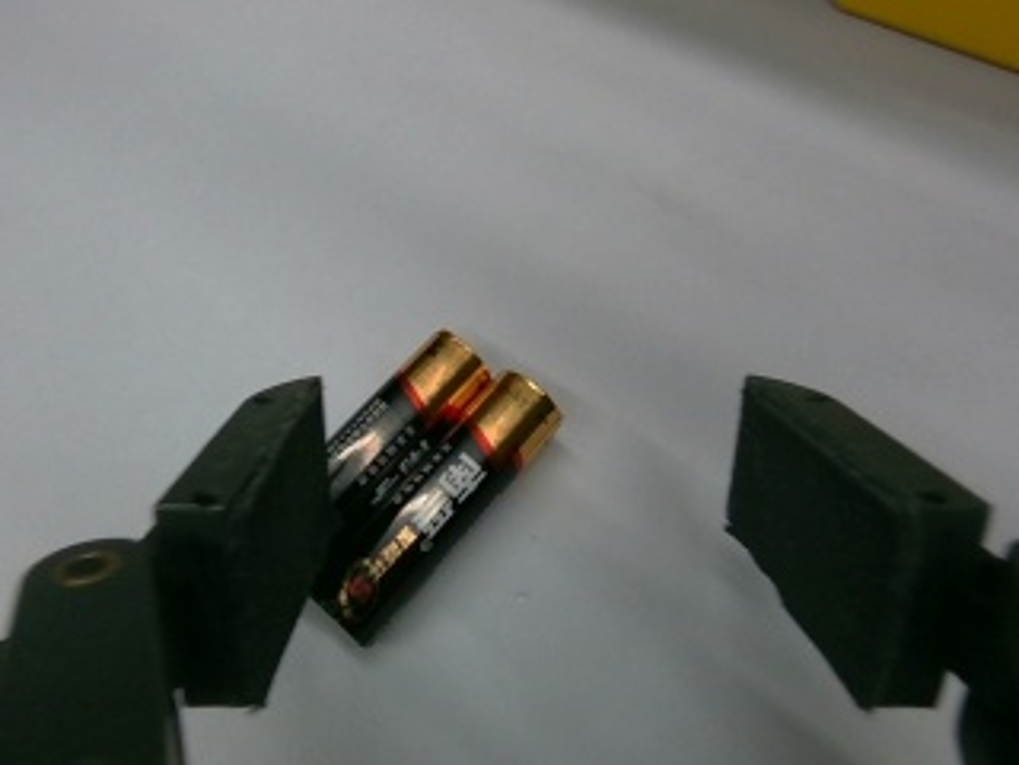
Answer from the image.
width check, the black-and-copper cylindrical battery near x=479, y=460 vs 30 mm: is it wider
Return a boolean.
false
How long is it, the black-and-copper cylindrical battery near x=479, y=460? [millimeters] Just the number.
48
